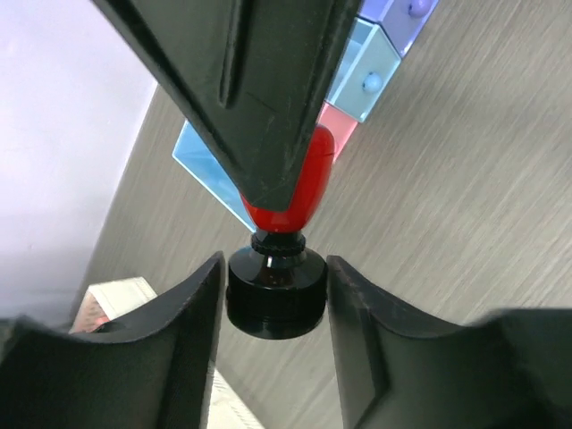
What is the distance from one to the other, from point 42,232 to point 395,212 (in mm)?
555

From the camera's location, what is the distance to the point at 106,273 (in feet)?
2.095

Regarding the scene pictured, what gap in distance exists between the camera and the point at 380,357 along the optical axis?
0.237ft

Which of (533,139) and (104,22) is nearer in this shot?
(533,139)

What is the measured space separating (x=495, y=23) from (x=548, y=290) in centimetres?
23.7

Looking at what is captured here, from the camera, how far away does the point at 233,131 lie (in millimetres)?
94

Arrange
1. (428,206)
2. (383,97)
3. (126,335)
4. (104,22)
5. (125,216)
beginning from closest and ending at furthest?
(126,335)
(428,206)
(383,97)
(104,22)
(125,216)

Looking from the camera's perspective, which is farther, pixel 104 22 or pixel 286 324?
pixel 104 22

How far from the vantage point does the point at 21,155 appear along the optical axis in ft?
1.587

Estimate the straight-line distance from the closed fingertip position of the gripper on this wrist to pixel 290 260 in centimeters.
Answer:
2.5

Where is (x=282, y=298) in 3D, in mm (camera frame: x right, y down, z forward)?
(-1, 28, 121)

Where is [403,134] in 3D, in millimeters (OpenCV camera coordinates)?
(118, -83, 354)

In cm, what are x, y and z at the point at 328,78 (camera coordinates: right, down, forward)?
(1.0, -3.3, 8.2)

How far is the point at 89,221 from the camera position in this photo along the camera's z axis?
24.49 inches

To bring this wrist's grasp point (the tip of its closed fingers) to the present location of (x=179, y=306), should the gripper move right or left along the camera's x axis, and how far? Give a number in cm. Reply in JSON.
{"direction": "left", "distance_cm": 2.4}

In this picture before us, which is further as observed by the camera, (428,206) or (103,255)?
(103,255)

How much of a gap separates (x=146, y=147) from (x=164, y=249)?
0.566 feet

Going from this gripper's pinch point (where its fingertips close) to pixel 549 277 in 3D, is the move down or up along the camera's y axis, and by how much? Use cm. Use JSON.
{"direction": "down", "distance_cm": 3.3}

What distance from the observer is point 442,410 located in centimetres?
5.3

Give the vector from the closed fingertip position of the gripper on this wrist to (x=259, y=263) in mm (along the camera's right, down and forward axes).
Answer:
(-6, -2, -24)

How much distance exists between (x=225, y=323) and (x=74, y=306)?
0.406 meters

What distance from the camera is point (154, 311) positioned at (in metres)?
0.085

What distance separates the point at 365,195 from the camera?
37.6cm

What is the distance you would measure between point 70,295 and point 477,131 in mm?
739

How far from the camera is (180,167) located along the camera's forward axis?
0.533 meters

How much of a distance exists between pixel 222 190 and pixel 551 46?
13.41 inches

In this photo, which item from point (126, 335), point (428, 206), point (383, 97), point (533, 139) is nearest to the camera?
point (126, 335)
